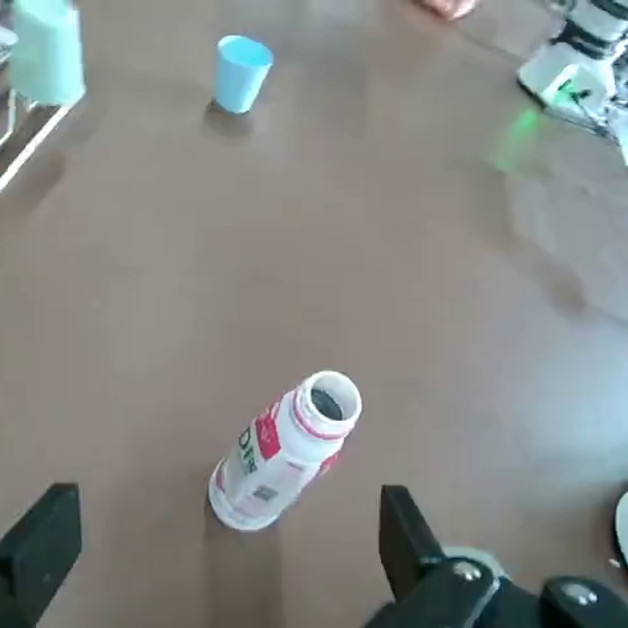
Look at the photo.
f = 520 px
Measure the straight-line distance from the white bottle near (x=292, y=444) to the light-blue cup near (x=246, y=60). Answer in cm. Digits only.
64.3
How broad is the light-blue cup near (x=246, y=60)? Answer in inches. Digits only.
2.6
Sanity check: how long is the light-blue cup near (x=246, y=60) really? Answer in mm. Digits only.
104
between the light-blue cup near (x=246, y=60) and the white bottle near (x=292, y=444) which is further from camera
light-blue cup
